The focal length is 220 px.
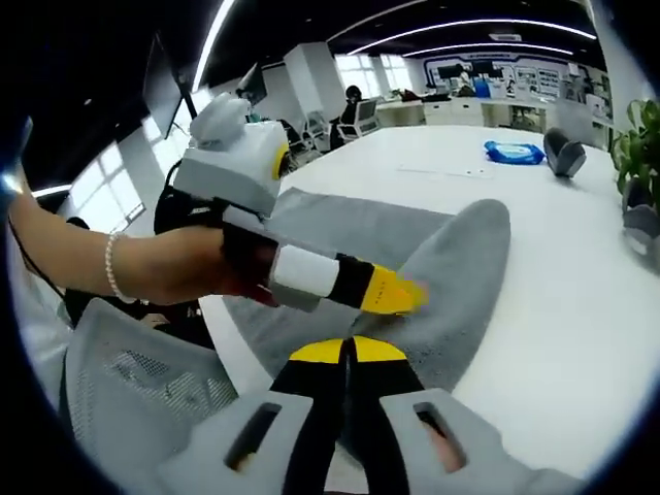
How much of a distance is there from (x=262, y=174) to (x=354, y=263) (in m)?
0.073

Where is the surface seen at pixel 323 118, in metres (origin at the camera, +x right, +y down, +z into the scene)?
(-0.367, -2.511, 3.943)

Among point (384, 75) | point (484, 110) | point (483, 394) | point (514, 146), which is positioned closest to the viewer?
point (483, 394)

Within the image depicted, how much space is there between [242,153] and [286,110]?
198.90 inches

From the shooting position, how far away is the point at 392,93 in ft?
16.688

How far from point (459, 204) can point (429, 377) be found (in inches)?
12.19

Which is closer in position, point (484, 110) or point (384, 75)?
point (484, 110)

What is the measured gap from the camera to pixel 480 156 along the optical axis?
1.630ft

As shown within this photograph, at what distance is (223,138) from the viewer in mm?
107

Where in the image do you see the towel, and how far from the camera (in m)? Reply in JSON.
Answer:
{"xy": [454, 268], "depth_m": 0.203}

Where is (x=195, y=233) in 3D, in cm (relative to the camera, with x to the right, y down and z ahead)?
(-9.0, -0.5, 11.3)

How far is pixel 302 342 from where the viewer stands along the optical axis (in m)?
0.234

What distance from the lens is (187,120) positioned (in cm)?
309.9

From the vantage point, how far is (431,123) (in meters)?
2.396

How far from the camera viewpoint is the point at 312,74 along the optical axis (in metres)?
3.487

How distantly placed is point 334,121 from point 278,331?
11.690 feet

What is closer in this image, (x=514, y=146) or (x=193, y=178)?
(x=193, y=178)

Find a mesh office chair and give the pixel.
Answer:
[134, 382]

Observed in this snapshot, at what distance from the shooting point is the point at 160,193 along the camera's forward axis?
10.662 feet
